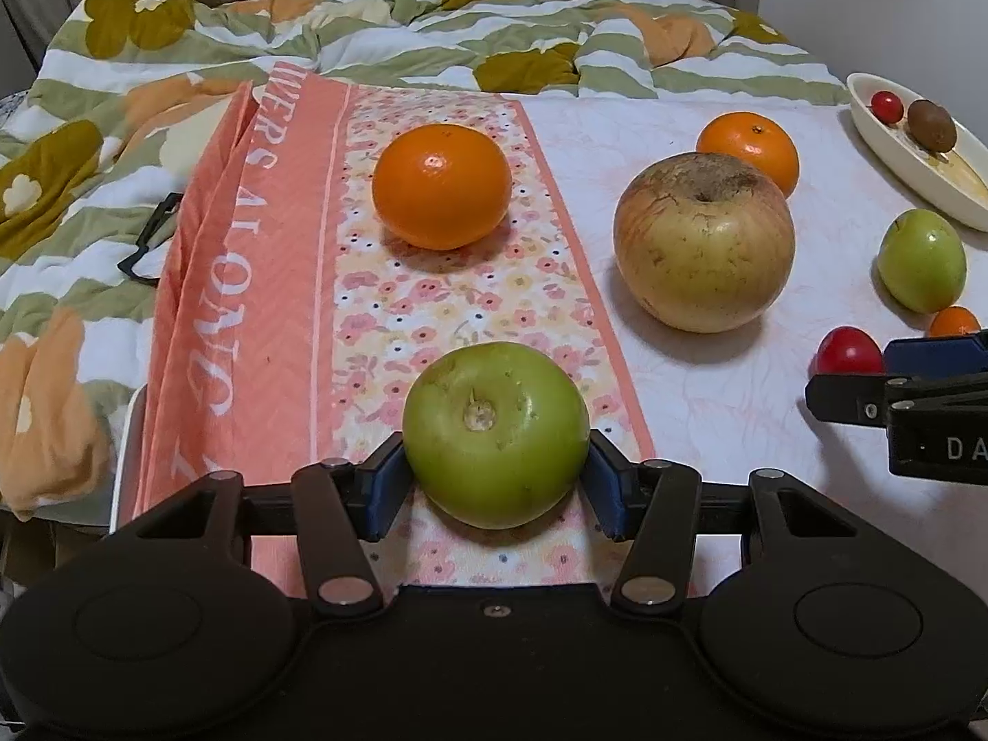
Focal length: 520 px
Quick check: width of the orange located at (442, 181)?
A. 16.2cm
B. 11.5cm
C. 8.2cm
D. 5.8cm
D. 5.8cm

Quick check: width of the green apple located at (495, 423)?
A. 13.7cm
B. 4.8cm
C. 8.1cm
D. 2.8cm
B. 4.8cm

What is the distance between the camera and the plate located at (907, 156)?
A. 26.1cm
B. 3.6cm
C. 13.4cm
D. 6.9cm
A. 26.1cm

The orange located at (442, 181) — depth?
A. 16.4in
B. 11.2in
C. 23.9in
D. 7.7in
D. 7.7in

